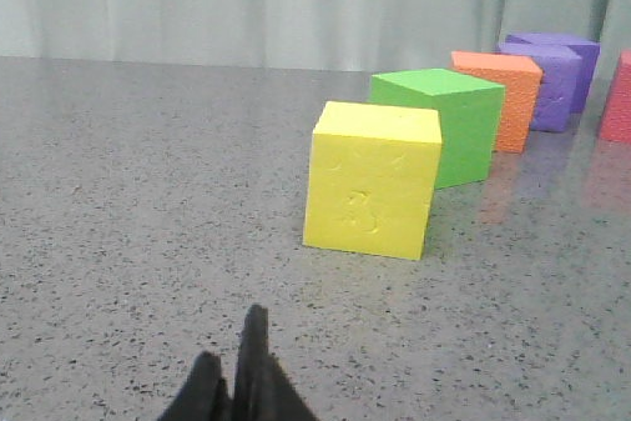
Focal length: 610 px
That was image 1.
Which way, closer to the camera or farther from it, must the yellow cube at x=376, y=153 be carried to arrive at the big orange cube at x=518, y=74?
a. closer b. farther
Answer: b.
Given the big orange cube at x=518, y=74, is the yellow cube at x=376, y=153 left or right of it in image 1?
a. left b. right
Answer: a.
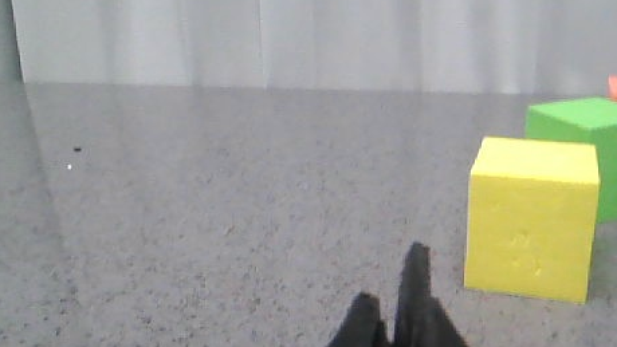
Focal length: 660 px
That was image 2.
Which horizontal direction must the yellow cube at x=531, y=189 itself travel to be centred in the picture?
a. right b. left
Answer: b.
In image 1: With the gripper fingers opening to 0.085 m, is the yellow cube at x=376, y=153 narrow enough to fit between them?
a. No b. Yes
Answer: b.
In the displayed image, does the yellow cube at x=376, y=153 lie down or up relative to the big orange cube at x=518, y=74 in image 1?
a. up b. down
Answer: b.
